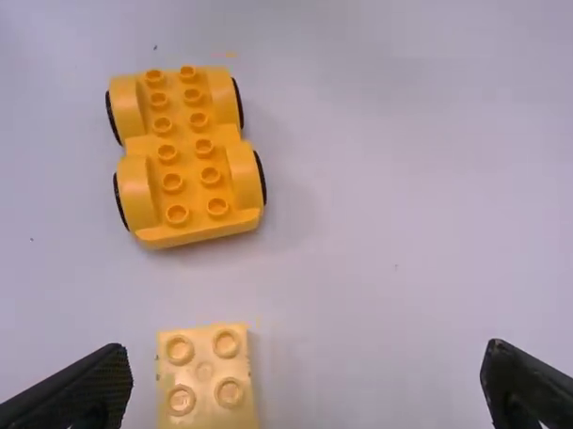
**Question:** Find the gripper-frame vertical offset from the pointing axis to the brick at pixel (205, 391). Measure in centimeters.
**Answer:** down by 3.2

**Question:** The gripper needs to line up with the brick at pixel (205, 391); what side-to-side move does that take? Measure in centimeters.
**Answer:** left by 3.4

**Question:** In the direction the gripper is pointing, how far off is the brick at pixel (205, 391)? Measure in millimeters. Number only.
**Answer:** 17

